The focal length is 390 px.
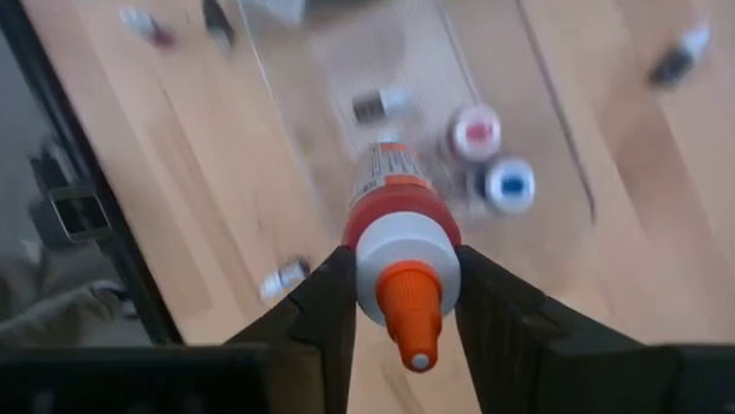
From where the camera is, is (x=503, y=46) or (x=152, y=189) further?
(x=152, y=189)

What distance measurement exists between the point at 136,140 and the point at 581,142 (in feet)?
1.295

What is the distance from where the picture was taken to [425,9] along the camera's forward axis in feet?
1.061

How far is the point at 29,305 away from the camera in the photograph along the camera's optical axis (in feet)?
1.271

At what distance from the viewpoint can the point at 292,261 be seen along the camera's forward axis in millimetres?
355

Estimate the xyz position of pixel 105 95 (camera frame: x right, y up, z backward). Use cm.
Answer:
(-24.9, 10.6, -36.6)

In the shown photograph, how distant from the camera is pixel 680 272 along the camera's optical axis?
30.5 centimetres

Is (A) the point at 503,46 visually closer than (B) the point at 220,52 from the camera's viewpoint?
Yes

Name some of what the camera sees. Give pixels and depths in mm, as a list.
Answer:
- white cap [397,244]: 94 mm
- food coloring bottle [392,187]: 119 mm
- tray [343,61]: 336 mm

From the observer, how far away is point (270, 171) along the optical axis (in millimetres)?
353

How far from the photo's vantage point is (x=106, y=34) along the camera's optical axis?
361 mm

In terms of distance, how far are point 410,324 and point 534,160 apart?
0.275 meters

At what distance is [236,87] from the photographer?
35.0 centimetres

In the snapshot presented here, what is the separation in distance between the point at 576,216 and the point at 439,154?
121 millimetres

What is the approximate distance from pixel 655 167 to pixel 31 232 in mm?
564

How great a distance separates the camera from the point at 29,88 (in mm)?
373

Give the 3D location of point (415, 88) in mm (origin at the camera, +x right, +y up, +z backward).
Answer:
(41, 100, -330)

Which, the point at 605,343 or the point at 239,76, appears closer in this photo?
the point at 605,343
